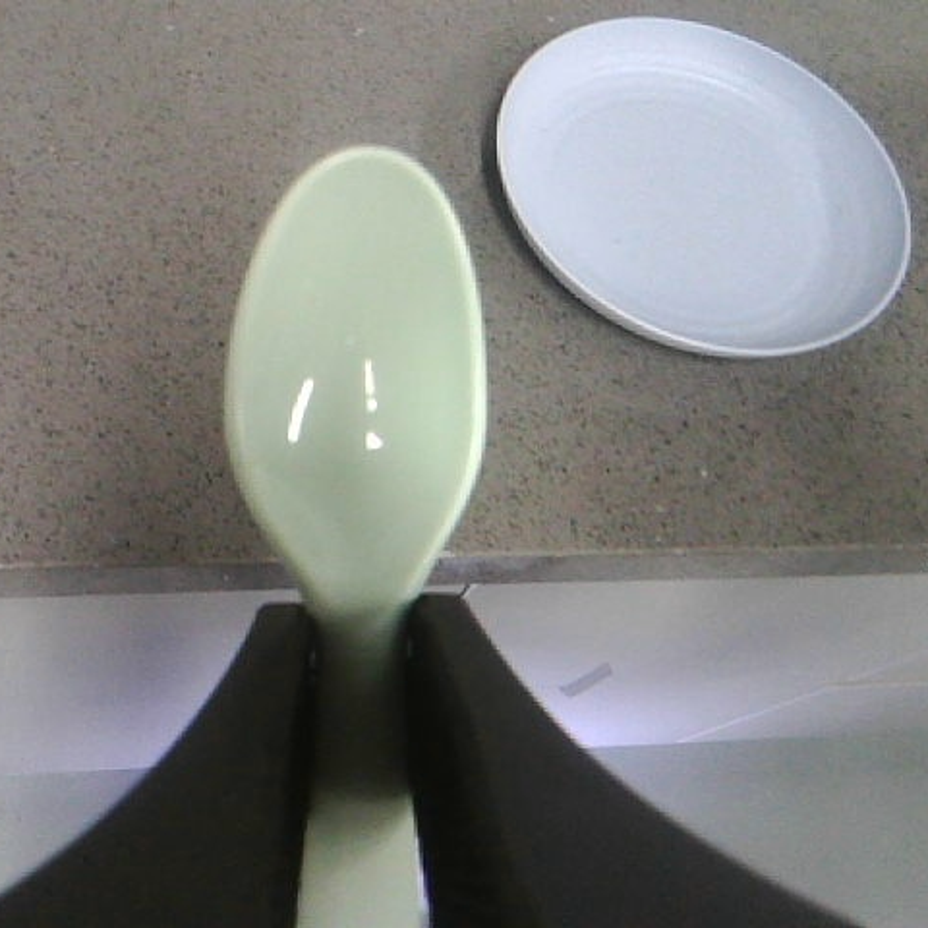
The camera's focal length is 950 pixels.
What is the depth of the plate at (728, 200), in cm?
49.3
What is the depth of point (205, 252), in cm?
46.6
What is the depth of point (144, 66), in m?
0.518
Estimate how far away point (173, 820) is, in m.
0.072
